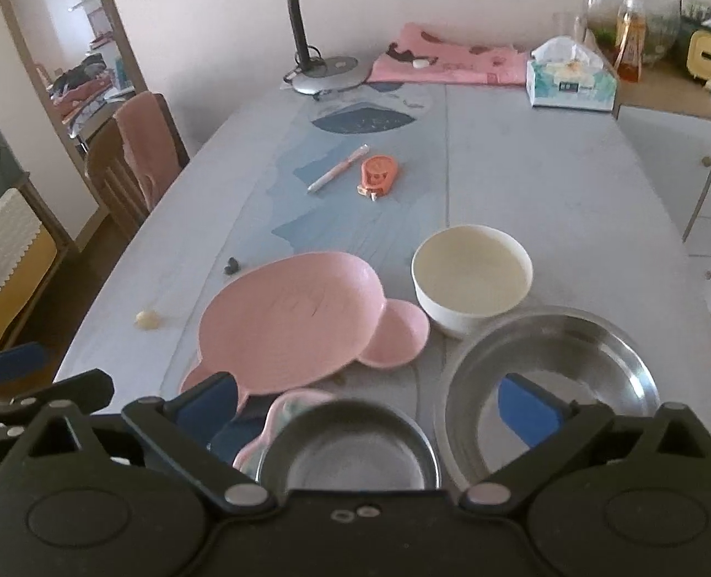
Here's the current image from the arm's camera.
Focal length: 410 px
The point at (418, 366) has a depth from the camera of 37.2cm.
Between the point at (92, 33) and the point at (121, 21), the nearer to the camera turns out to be the point at (121, 21).
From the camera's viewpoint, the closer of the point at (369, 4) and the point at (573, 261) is the point at (573, 261).
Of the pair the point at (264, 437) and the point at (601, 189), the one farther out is the point at (601, 189).
